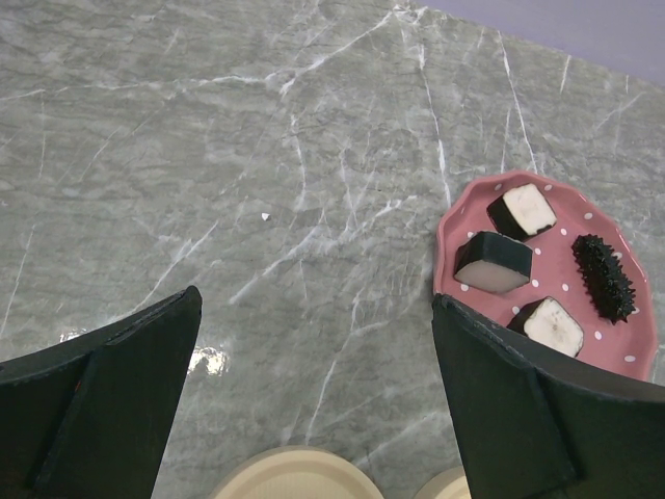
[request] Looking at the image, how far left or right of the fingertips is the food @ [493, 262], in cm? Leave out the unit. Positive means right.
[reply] 11.1
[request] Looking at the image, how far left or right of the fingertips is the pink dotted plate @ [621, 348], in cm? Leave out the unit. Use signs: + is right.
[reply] 23.5
